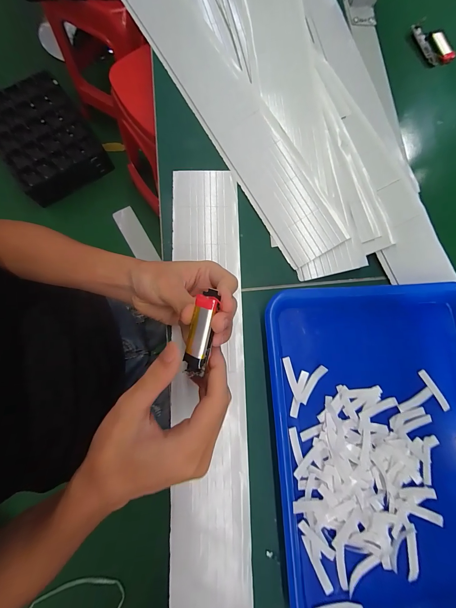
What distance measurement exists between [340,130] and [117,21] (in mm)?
813

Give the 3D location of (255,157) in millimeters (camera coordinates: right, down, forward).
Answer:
(34, -185, 329)

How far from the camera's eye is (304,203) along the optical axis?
323mm

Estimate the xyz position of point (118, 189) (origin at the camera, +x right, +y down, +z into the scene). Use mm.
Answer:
(-461, -487, 1111)

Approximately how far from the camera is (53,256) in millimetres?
328

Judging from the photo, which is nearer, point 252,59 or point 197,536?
point 197,536

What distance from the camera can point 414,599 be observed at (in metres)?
0.302

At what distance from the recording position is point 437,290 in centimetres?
31.8

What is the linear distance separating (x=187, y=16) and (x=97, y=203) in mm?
892

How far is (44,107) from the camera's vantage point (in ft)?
3.320

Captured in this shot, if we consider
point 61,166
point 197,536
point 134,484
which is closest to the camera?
point 134,484

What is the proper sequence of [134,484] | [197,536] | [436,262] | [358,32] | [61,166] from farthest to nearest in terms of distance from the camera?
[61,166]
[358,32]
[436,262]
[197,536]
[134,484]

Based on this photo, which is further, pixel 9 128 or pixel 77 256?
pixel 9 128

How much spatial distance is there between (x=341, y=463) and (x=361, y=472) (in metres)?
0.023

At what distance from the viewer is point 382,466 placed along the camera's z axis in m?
0.309

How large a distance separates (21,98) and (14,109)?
0.054 metres

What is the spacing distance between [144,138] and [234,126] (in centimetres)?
49.6

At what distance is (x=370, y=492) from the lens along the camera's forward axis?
0.303 meters

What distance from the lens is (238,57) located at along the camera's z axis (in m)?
0.339

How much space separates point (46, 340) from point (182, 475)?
33.1 centimetres

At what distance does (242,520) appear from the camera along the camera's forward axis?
0.296 meters

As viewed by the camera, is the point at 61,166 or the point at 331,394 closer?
the point at 331,394

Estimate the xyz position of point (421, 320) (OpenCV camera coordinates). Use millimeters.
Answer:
(221, 16, 323)
